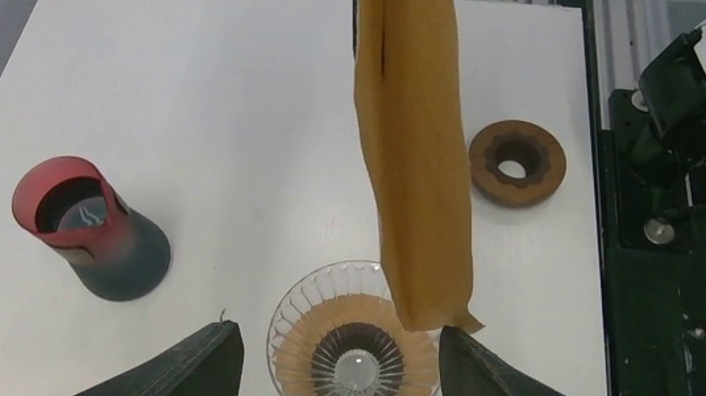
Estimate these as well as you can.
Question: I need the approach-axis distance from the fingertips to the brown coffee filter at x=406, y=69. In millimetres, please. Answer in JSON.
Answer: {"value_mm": 34}

